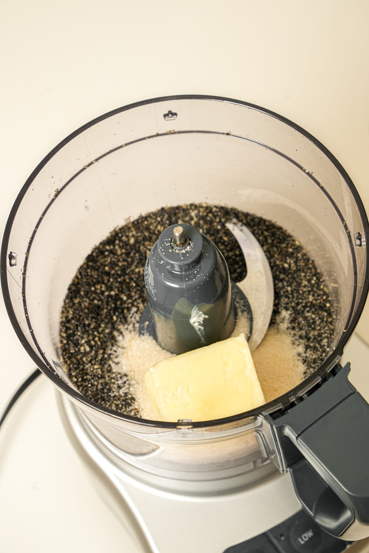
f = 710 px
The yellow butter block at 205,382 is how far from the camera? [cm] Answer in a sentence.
The distance from the camera to the yellow butter block at 205,382 is 38.8cm.
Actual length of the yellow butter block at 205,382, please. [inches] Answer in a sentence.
Measured end to end, the yellow butter block at 205,382 is approximately 2.4in.
